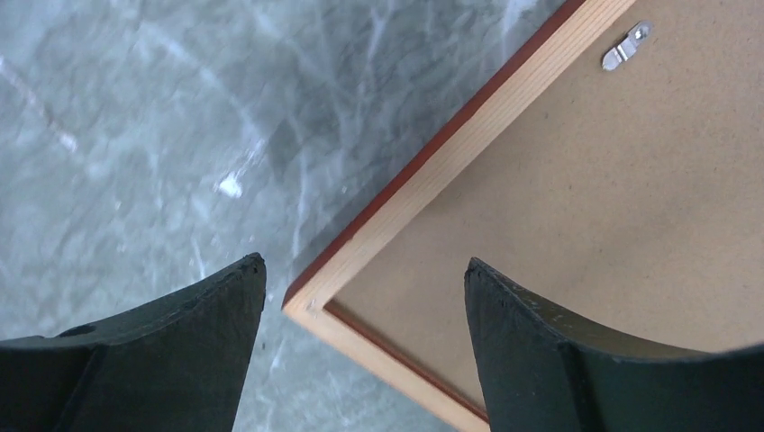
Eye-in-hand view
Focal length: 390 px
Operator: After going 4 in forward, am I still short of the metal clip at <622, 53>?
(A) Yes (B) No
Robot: (B)
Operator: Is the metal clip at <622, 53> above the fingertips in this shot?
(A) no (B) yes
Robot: (B)
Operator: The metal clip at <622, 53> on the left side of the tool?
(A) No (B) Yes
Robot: (A)
